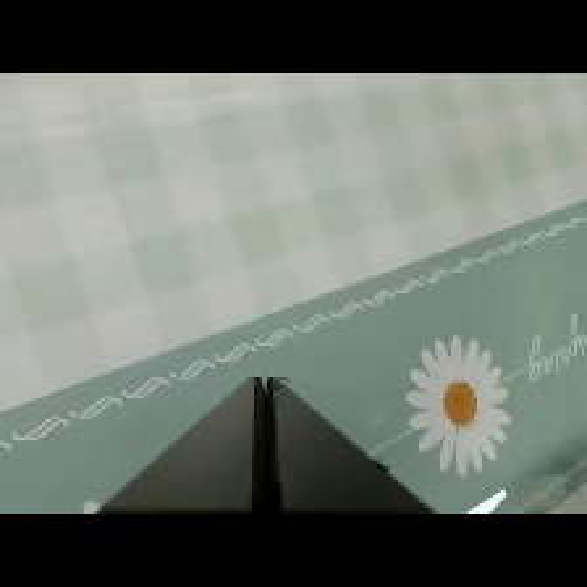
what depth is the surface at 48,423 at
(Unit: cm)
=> 38.0 centimeters
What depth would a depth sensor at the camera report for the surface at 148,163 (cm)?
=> 43.6 centimeters
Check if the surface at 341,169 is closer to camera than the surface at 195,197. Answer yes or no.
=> no
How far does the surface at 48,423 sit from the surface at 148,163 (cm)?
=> 18.5 centimeters
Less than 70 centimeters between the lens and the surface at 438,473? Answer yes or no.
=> yes
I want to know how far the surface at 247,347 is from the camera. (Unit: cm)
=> 45.2 centimeters
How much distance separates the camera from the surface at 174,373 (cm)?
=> 42.3 centimeters
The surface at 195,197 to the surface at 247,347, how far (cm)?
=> 11.3 centimeters
